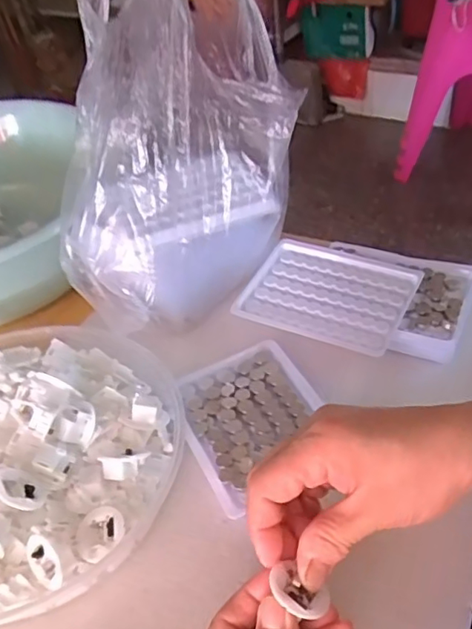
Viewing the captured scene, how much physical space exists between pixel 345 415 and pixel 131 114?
0.244 m

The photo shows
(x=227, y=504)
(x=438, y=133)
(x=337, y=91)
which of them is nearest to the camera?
(x=227, y=504)

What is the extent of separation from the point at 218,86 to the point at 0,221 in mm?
352

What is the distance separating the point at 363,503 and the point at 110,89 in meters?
0.308

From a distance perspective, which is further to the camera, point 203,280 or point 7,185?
point 7,185

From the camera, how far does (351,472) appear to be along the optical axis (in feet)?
0.814

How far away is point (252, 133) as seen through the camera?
426 millimetres

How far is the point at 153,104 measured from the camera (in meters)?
0.389

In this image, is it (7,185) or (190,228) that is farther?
(7,185)

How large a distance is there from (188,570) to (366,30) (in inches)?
92.11

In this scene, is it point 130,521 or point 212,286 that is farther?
point 212,286

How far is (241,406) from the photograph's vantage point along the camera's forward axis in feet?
1.335

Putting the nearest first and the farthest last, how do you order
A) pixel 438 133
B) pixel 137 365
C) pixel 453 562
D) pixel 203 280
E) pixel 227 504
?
pixel 453 562, pixel 227 504, pixel 137 365, pixel 203 280, pixel 438 133

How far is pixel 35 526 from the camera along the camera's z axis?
0.346m

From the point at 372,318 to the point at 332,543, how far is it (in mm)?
216

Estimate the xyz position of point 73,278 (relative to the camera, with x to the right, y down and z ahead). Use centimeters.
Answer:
(-12.5, -2.4, 47.4)

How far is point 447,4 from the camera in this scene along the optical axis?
65.84 inches

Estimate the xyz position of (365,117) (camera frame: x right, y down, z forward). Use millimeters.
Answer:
(543, -786, 2473)

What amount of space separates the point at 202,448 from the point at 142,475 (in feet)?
0.143

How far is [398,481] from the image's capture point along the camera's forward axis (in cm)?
24.5

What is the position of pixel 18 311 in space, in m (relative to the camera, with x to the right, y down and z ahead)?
(-0.186, 0.003, 0.528)

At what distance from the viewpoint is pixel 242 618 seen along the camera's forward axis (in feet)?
0.851

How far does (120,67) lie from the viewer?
0.393 meters
